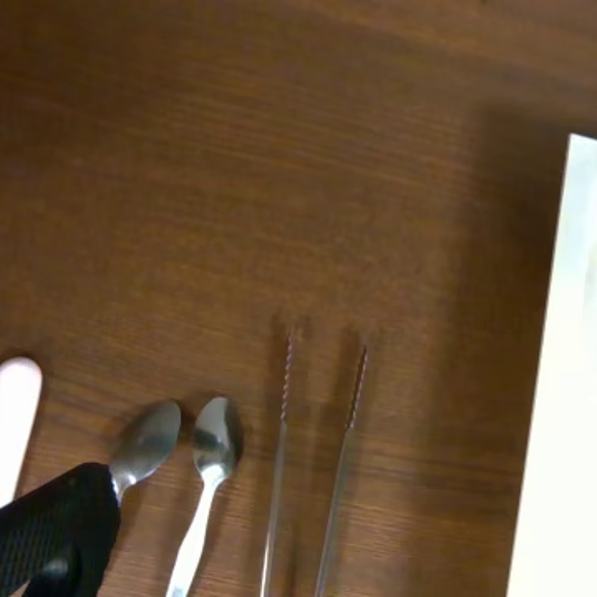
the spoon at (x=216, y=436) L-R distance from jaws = 81 millimetres left.
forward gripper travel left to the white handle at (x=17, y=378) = 154 millimetres.
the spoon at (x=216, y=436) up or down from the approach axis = Down.
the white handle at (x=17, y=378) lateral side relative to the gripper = Left.
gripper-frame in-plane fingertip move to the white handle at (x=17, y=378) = 181 millimetres left, then 83 millimetres down.
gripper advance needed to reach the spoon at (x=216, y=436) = 146 millimetres.
